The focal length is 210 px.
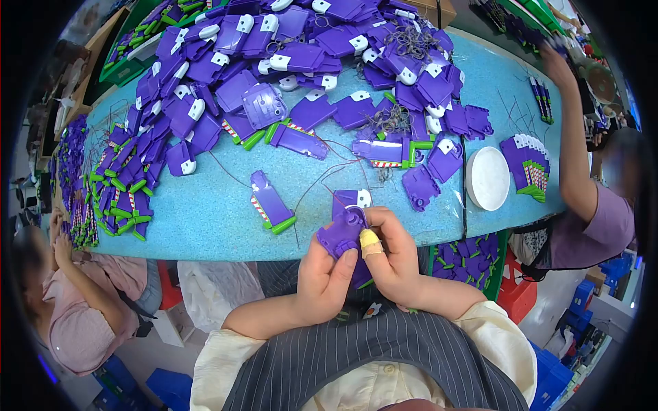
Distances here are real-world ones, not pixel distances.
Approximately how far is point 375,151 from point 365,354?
0.253 metres

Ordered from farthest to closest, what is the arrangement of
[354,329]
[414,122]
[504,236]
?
[504,236] > [414,122] > [354,329]

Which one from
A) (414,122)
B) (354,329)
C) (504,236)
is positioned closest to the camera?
(354,329)

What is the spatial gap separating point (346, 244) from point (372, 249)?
0.029 m

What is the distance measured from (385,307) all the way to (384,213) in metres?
0.131

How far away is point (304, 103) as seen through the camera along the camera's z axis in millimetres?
271

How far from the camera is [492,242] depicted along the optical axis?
1.974 ft

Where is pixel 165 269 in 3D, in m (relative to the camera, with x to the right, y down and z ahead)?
(-0.653, 0.239, 0.608)

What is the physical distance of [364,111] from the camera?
9.94 inches

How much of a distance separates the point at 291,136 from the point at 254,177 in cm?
7.8

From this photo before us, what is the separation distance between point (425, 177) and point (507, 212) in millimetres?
215

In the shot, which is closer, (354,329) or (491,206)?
(354,329)

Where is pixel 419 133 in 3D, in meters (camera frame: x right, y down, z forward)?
(0.130, -0.110, 0.276)

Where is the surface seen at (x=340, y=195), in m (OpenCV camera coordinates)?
(0.012, -0.019, 0.291)

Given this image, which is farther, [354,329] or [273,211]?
[273,211]

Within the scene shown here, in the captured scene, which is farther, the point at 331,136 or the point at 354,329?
the point at 331,136

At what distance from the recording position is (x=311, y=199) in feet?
0.968

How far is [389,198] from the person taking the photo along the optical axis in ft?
0.988

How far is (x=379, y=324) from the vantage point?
0.212m

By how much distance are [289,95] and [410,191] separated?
23.0 cm

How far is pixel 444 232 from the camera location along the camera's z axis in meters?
0.311

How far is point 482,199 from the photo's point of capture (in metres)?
0.279

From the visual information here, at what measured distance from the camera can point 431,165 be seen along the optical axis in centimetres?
29.2
